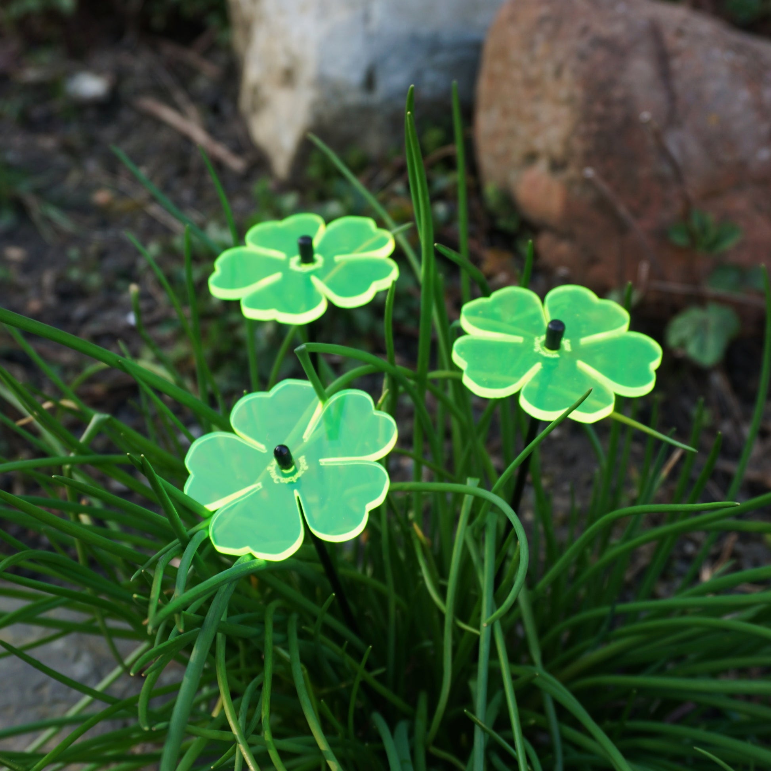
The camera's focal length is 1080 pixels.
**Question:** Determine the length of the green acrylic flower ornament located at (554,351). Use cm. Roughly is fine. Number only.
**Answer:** 7

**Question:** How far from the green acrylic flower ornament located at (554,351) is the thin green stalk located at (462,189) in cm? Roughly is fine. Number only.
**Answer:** 9

